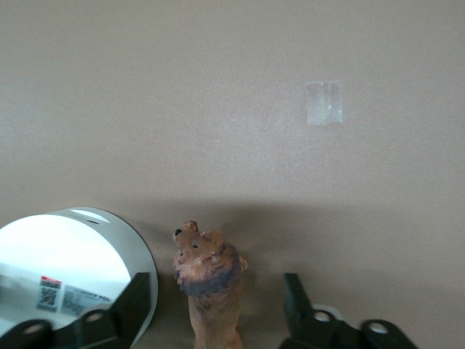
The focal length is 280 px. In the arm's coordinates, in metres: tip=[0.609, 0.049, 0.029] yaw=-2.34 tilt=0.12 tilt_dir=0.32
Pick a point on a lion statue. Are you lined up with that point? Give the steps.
Lion statue: at (209, 279)
Going straight down, the gripper lands at: (217, 284)
Gap right in the picture ~ 0.002 m
Gap up in the picture ~ 0.015 m
Picture right, in the arm's axes = (cos(yaw), sin(yaw)) = (cos(-2.34), sin(-2.34)) = (-0.696, -0.718)
Picture up, in the arm's axes = (-sin(yaw), cos(yaw)) = (0.718, -0.696)
Move = gap right * picture right + gap up * picture up = 0.002 * (-0.696, -0.718) + 0.015 * (0.718, -0.696) = (0.009, -0.012) m
Target = tip + move = (0.609, 0.049) + (0.009, -0.012) = (0.618, 0.037) m
Distance to move = sqrt(0.009**2 + (-0.012)**2) = 0.015 m
Lined up (within 0.02 m)? 0.015 < 0.02, so yes
